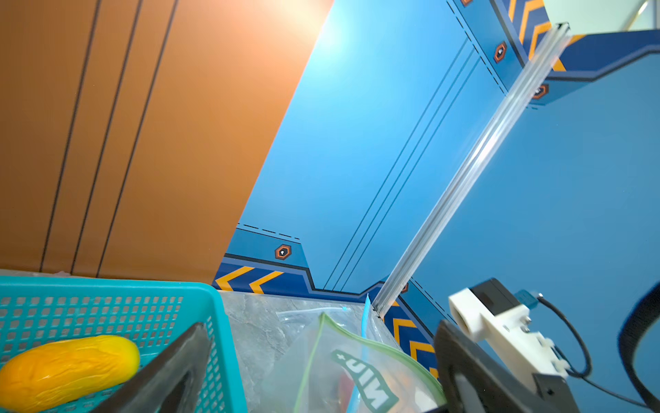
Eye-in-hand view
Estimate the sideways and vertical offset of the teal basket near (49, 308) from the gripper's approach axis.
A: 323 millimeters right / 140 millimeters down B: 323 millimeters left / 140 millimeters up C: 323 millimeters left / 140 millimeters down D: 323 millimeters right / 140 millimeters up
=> C
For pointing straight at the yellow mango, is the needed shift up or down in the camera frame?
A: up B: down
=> B
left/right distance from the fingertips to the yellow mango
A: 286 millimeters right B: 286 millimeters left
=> B
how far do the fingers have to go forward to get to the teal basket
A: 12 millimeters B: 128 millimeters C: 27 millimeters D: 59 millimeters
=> B
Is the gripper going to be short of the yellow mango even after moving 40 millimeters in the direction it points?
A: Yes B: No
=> A
